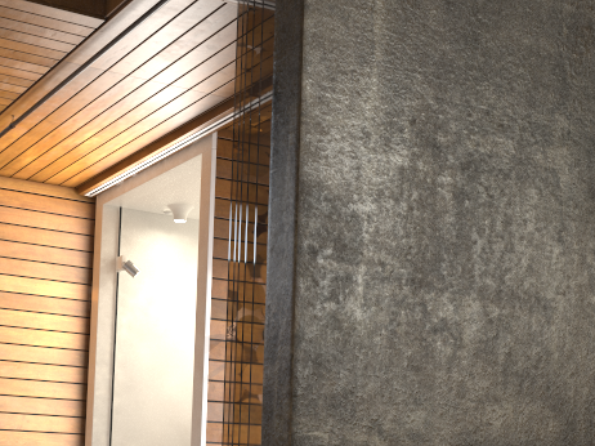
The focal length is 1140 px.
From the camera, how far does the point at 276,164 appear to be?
3060 mm

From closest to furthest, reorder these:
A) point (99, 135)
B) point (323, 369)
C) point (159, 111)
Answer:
1. point (323, 369)
2. point (159, 111)
3. point (99, 135)

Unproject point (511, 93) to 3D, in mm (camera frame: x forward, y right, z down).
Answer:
(3399, 615, -366)

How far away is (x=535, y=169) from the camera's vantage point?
11.2 ft

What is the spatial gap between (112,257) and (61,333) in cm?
73

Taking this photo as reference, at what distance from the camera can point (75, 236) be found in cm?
918

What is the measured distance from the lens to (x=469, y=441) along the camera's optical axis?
3097 mm

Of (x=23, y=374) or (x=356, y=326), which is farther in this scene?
(x=23, y=374)

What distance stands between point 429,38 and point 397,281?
0.70m

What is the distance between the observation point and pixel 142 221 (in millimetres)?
9321

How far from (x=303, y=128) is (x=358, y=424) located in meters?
0.77

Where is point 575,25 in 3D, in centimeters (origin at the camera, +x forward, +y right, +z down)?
(359, 83, -58)

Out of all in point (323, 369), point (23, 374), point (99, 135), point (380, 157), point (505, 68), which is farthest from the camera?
point (23, 374)

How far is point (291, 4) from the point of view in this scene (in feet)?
10.2

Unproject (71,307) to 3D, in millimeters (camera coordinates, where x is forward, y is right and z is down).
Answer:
(9047, -1806, 667)

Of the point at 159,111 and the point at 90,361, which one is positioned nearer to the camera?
the point at 159,111

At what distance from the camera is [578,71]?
3.56 meters

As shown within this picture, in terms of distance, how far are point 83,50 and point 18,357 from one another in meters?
3.20

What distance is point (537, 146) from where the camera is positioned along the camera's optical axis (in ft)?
11.2

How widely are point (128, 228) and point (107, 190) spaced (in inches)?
15.0

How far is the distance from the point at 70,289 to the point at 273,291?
20.8 feet

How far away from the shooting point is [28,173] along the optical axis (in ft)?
29.1
